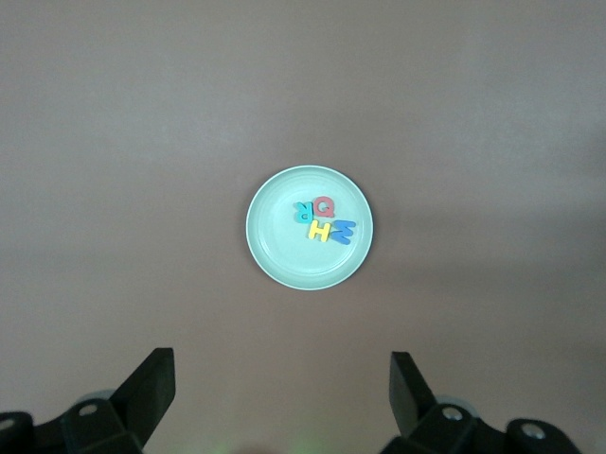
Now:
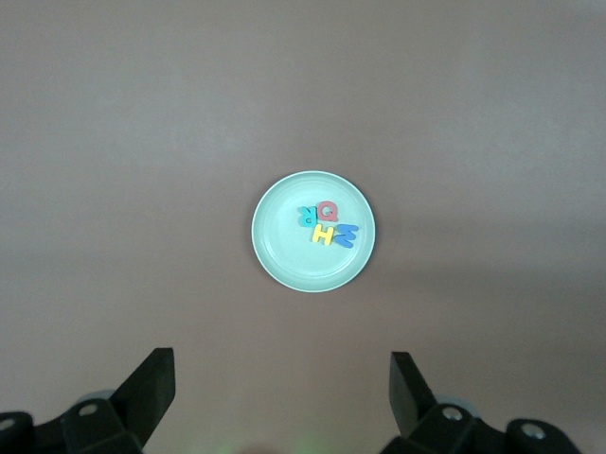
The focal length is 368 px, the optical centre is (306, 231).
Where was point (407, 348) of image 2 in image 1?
[406, 347]
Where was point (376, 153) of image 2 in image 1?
[374, 147]
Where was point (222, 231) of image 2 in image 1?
[215, 227]
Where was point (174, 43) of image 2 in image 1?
[164, 33]
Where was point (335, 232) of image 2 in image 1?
[332, 228]
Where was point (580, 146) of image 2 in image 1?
[584, 139]
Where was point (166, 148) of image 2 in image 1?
[157, 143]
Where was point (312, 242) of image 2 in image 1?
[309, 239]
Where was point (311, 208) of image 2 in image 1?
[307, 204]
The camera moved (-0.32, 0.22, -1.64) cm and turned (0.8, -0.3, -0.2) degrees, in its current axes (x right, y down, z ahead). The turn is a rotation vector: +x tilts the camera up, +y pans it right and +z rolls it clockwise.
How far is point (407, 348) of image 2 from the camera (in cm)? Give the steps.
Same point in image 1: (406, 347)
Lens distortion: small
Without the rotation = (406, 347) rotated by (-0.8, 0.3, 0.2) degrees = (408, 353)
Disparity in y = 353 - 348 = 5 px, too small to triangulate
Depth ~ 65.1 cm
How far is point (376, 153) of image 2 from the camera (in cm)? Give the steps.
Same point in image 1: (374, 147)
Lens distortion: small
Without the rotation = (374, 147) rotated by (-0.8, 0.3, 0.2) degrees = (376, 153)
Disparity in x = 376 - 376 = 0 px, too small to triangulate
Depth ~ 59.6 cm
